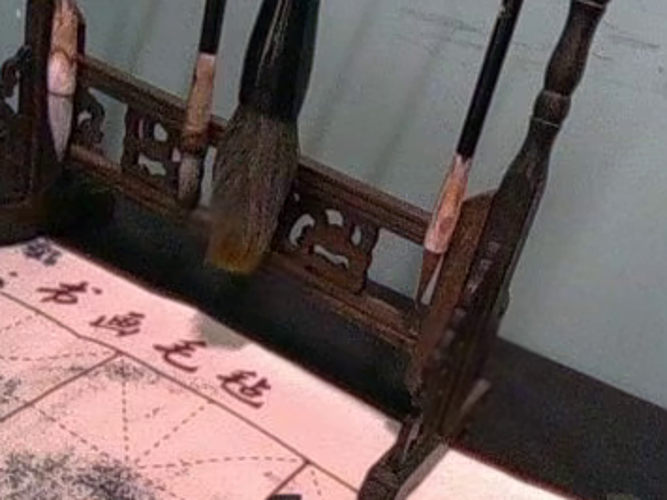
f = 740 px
Tell me the distance from the camera to the spot at column 459, row 125. (in cm) Round it.
41 cm

Tell me the distance from the camera to the spot at column 410, row 316. (in cm) Round it.
31 cm

Tell me the distance from the camera to the spot at column 77, row 382. (in cm) Round it.
32 cm

Tell me the distance from the camera to the spot at column 329, row 382. (in cm) Round it.
35 cm

Tell me the distance from the camera to the spot at column 491, row 164. (in cm) Round it.
40 cm

Tell me the distance from the camera to the spot at column 301, row 57. (in cm) Round it.
28 cm

